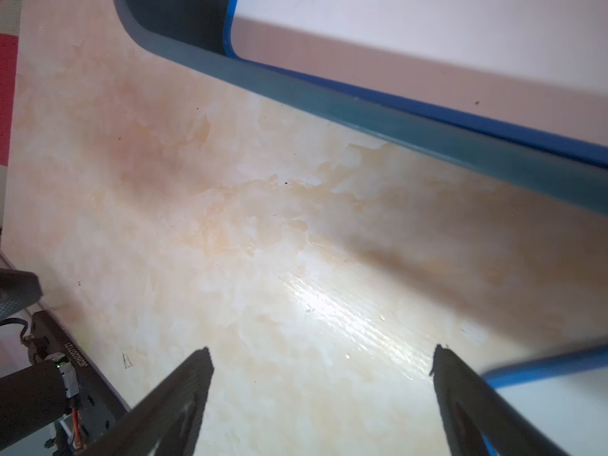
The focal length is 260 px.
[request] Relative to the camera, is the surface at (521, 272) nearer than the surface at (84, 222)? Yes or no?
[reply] Yes
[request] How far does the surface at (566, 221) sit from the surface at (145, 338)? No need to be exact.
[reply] About 13 inches
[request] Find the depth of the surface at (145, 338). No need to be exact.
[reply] About 10 inches
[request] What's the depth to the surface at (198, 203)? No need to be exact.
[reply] About 8 inches
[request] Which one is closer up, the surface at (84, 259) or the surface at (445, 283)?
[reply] The surface at (445, 283)
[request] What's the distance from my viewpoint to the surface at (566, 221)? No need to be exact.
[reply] About 4 inches
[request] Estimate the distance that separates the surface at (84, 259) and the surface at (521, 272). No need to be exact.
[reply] About 15 inches
